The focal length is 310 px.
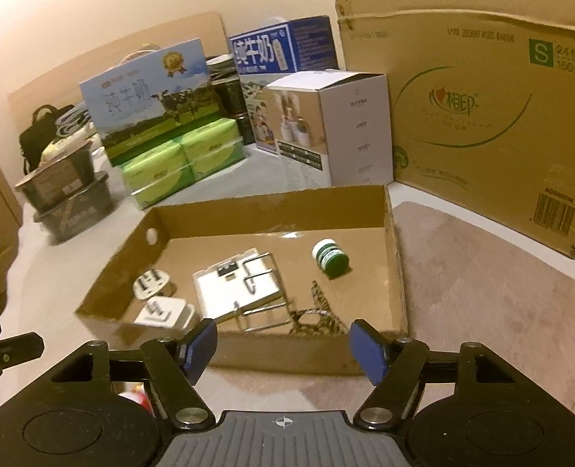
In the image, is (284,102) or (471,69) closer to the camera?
(471,69)

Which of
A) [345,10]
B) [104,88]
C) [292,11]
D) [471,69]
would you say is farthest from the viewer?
[292,11]

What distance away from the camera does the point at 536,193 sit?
0.294m

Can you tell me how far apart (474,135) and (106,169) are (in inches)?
29.70

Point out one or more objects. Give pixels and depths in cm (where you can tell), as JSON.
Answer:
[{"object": "wire rack", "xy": [267, 308]}, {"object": "cardboard tray", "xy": [284, 348], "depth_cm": 23.2}]

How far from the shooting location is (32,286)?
1.525 feet

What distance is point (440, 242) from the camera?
36.2 centimetres

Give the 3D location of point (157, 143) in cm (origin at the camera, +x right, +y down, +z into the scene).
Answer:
(-27.8, -19.7, 61.8)

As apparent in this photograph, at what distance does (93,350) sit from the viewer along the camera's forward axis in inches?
2.91

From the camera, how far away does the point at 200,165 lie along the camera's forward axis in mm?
634

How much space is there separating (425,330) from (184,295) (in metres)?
0.279

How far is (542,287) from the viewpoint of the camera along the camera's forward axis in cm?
26.4

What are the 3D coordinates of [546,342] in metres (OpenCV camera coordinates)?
(0.254, 0.102, 0.214)

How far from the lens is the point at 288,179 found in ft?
1.711

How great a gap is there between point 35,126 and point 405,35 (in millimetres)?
1659

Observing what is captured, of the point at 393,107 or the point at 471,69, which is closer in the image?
the point at 471,69

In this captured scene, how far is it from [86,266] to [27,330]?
165 millimetres

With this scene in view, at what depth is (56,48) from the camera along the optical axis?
1.118 metres
